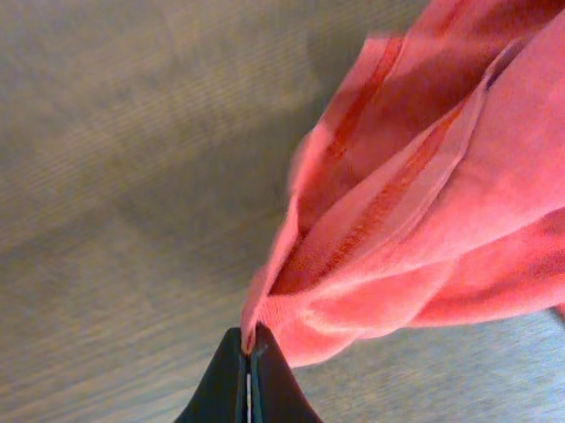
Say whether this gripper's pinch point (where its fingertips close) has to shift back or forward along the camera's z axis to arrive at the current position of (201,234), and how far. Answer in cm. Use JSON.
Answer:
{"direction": "forward", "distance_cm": 7.2}

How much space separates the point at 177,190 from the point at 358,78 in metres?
0.09

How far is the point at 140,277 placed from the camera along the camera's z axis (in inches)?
6.55

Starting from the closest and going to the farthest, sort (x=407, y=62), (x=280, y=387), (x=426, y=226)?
(x=280, y=387), (x=426, y=226), (x=407, y=62)

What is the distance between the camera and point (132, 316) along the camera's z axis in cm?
16.6

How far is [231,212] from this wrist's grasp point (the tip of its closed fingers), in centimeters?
8.1

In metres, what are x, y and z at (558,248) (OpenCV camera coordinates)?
(0.107, 0.014, 0.156)

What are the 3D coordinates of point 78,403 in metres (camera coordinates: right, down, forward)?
(-0.093, 0.088, 0.166)

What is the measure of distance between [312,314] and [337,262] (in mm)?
27

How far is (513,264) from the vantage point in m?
0.16

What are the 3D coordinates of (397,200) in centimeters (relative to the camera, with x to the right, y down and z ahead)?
(4.0, -0.4, 14.0)

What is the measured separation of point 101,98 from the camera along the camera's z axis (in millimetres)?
166

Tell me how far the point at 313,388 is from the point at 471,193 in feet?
0.34

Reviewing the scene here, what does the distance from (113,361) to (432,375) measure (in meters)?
0.14

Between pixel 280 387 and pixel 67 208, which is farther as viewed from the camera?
pixel 67 208

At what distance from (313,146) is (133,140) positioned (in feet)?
0.26

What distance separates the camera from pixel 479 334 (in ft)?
0.55

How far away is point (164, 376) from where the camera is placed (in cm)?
16.6

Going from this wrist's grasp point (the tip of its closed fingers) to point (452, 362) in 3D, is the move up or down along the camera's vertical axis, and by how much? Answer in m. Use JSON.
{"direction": "down", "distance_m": 0.030}

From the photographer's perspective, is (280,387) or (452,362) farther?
(452,362)

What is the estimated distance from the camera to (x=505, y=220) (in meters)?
0.13

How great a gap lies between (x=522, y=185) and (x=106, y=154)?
162mm

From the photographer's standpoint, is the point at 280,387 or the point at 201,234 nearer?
the point at 280,387

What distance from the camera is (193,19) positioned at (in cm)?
16.6

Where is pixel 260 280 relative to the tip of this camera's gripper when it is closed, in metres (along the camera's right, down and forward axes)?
(-0.001, -0.005, 0.064)

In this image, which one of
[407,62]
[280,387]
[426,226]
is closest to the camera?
[280,387]

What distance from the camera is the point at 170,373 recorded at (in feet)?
0.55
